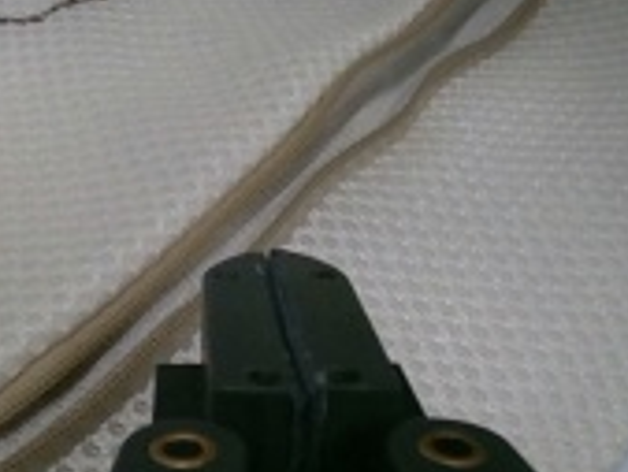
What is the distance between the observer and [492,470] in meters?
0.069

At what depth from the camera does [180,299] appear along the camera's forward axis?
0.119 metres

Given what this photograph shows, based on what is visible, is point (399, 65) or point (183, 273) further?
point (399, 65)

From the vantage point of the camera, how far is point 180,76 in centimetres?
16.4

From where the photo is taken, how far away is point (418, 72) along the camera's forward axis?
0.173m

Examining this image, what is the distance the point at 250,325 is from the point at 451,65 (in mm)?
105

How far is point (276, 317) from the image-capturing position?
8.9cm

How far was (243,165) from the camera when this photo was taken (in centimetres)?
13.5

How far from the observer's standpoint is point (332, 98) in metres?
0.157

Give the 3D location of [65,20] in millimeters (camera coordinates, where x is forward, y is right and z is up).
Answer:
(171, -54, 47)

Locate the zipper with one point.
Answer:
[139, 347]

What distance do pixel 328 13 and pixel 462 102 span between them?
0.034 metres

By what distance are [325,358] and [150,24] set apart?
11.7cm

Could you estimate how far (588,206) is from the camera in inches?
6.26

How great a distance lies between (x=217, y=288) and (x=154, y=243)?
0.093 feet

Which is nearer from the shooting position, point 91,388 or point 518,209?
point 91,388

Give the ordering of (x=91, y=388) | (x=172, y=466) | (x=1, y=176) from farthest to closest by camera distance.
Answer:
(x=1, y=176)
(x=91, y=388)
(x=172, y=466)

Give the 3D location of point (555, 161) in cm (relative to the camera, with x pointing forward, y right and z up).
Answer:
(16.6, 4.5, 1.4)
